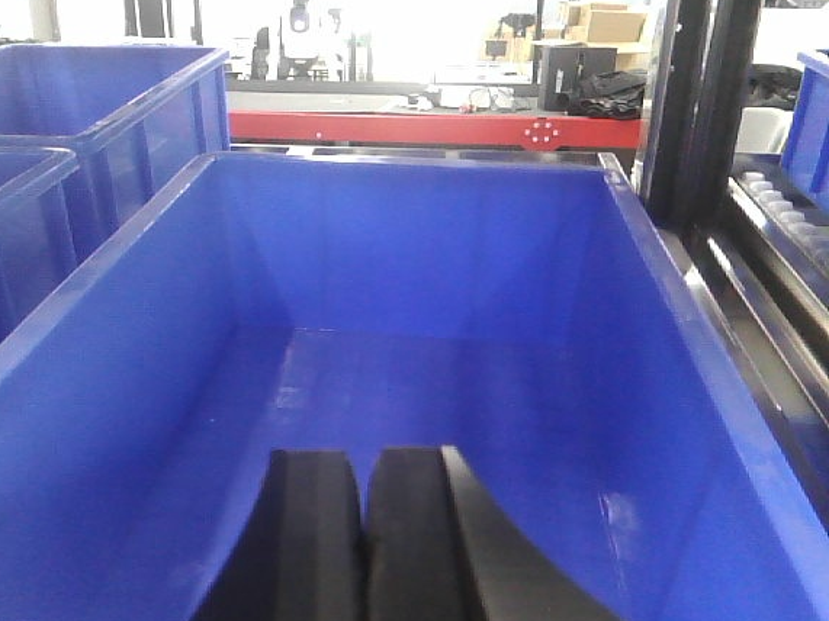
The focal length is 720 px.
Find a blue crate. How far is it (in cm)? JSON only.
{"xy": [805, 158], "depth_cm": 96.6}
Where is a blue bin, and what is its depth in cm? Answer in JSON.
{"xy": [353, 305], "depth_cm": 66.5}
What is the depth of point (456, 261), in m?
0.635
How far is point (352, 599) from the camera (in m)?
0.078
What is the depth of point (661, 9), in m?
0.824
